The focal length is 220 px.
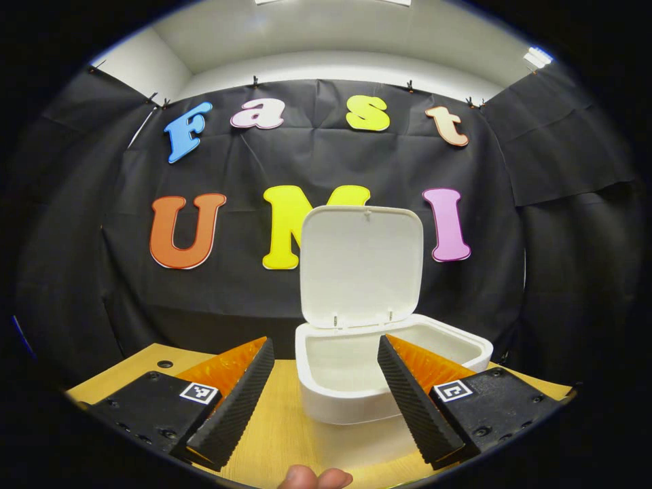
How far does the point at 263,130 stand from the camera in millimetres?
731

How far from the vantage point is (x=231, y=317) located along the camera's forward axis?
2.041ft

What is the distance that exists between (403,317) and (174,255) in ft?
2.382

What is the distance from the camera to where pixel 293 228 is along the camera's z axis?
71.3 cm

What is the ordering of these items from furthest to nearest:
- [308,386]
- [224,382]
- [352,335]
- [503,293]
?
[503,293] > [352,335] > [308,386] > [224,382]

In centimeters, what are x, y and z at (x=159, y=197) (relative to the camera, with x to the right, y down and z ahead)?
(-64.0, -20.7, 63.9)

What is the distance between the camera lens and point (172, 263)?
24.38 inches

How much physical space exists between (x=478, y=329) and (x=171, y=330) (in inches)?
47.00

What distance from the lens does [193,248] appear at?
2.117ft

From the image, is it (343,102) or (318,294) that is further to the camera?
(343,102)

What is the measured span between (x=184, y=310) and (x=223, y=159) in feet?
2.100

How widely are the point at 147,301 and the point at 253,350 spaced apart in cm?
77.9

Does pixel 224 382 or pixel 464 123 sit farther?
pixel 464 123

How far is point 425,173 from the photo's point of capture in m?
0.738

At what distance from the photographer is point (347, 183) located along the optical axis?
765mm

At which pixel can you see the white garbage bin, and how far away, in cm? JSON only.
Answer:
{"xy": [372, 397], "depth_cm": 12.2}

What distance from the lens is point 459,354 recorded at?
205 millimetres

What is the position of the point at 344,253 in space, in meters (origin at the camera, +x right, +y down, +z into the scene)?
(0.027, 0.015, 0.318)
